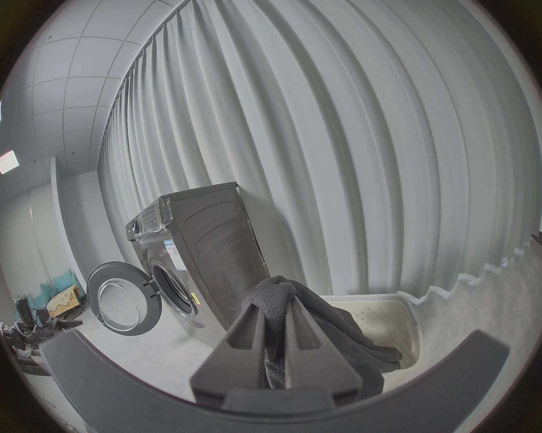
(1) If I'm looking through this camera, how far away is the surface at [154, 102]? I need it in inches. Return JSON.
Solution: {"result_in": 31.5}
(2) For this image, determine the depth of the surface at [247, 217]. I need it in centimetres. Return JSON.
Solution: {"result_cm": 74.5}
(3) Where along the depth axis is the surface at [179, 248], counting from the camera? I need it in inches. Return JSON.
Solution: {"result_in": 15.5}
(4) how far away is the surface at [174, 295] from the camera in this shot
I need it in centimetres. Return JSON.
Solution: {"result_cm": 67.2}
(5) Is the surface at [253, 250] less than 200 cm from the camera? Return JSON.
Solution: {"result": true}
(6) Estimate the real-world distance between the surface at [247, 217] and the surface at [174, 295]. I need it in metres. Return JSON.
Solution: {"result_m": 0.616}
